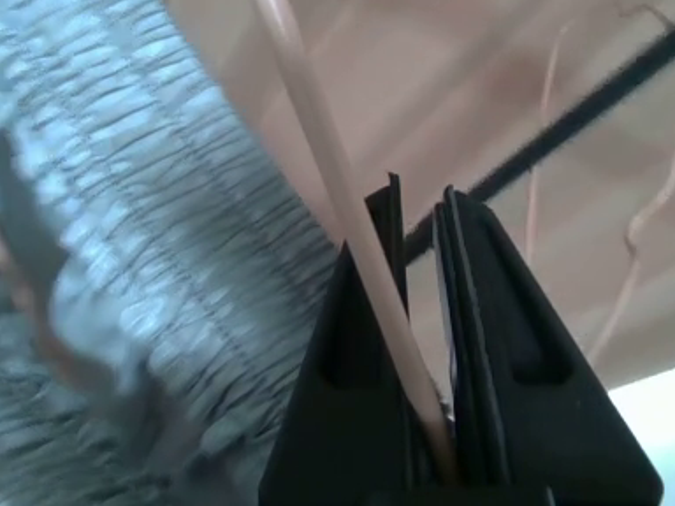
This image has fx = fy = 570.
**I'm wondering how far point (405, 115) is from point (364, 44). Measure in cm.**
13.1 cm

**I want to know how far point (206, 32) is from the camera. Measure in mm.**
758 mm

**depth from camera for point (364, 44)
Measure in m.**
0.750 m

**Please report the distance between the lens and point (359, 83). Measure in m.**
0.799 m

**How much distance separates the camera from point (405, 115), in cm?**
83.8 cm

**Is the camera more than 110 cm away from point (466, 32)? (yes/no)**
No

